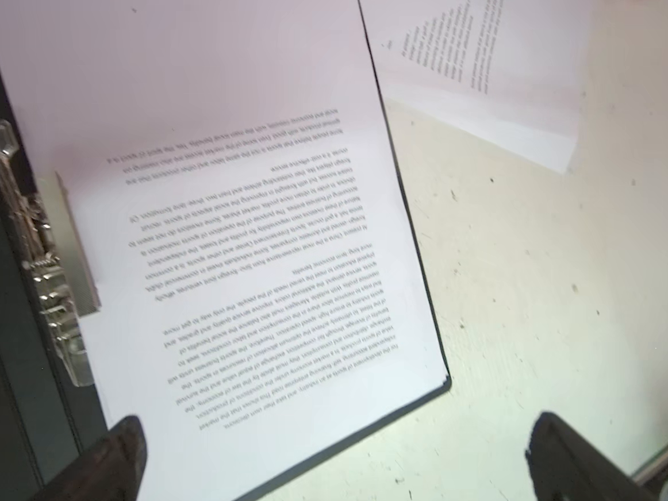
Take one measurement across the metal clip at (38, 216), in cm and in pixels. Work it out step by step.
Real size ≈ 13.4 cm
Endpoints: (9, 123), (91, 383)
Apparent size = √((91 − 9)² + (383 − 123)²) = 273 px
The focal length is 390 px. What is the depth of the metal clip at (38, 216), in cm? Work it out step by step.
Distance = focal length × real size / apparent size = 390 × 13.4 / 273 = 19.1 cm
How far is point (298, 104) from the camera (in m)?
0.257
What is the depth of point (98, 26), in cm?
21.6
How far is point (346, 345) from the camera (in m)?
0.267
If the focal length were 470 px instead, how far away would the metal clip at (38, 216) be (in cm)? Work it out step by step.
Distance = focal length × real size / apparent size = 470 × 13.4 / 273 = 23.1 cm
